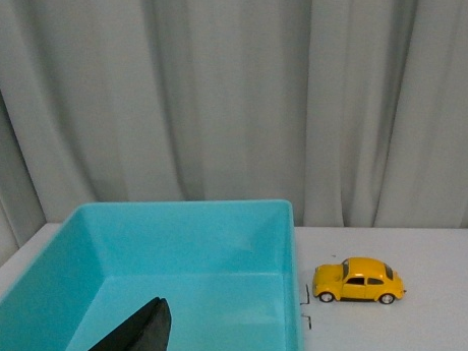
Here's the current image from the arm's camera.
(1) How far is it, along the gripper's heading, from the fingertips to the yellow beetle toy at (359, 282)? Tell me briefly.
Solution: Looks like 27.7 centimetres.
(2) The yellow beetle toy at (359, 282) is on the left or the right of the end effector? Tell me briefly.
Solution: Should be right.
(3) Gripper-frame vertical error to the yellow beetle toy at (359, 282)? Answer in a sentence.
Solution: Go 22.1 centimetres down.
